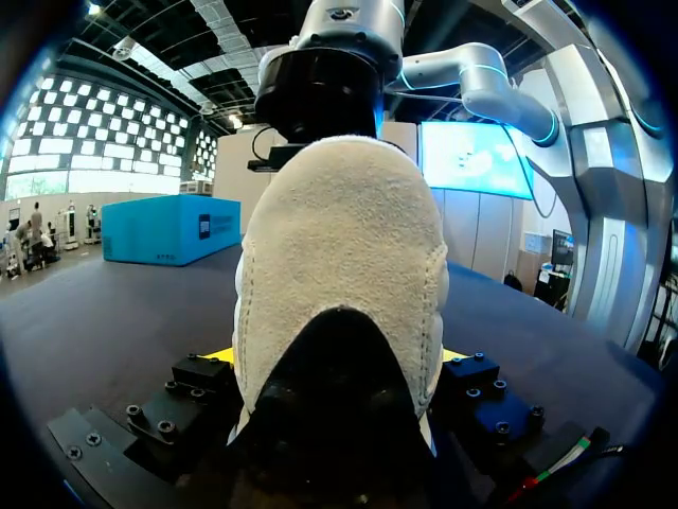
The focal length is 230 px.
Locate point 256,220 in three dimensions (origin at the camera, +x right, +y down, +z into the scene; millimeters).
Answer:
(-22, -11, 58)

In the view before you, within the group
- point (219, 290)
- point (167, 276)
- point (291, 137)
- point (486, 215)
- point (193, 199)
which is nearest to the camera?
point (291, 137)

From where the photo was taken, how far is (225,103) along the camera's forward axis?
12.963 ft

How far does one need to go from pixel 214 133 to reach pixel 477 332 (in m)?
6.876

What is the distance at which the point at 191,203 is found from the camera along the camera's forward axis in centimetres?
37.6

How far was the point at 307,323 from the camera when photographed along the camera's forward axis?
0.170 ft

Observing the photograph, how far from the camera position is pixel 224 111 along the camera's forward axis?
4246mm

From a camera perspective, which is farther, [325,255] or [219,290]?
[219,290]

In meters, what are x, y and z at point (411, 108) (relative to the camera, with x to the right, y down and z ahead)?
(1.466, -2.975, 3.515)

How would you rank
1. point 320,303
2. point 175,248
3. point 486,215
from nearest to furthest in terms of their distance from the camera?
point 320,303 → point 175,248 → point 486,215

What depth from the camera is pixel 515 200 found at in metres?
2.011

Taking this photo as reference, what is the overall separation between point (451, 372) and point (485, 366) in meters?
0.015

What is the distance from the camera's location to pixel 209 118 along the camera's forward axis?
4339 mm

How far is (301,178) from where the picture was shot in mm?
54

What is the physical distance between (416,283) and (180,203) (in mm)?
439

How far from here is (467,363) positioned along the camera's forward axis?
0.068 meters

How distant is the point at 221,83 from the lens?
3181mm

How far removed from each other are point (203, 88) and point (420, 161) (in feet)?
15.929

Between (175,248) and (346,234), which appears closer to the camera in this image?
(346,234)

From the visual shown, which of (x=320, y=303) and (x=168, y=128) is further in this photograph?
(x=168, y=128)

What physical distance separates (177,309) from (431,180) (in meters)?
2.015

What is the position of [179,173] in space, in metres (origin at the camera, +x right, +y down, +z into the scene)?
(-4.204, -2.301, 4.567)

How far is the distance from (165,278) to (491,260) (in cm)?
284.3
